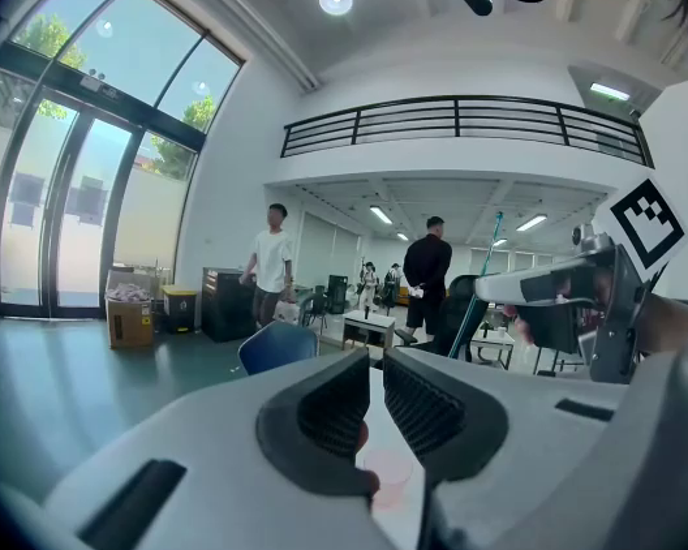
which is nearer, the spot at (x=232, y=335) or the spot at (x=304, y=312)
A. the spot at (x=232, y=335)
B. the spot at (x=304, y=312)
A.
The spot at (x=306, y=91) vs the spot at (x=403, y=110), which is nearer the lens?
A. the spot at (x=306, y=91)
B. the spot at (x=403, y=110)
B.
Depth of the spot at (x=358, y=181) from the viewer?
A. 3.0 m
B. 1.7 m
C. 5.4 m
D. 1.0 m
A.
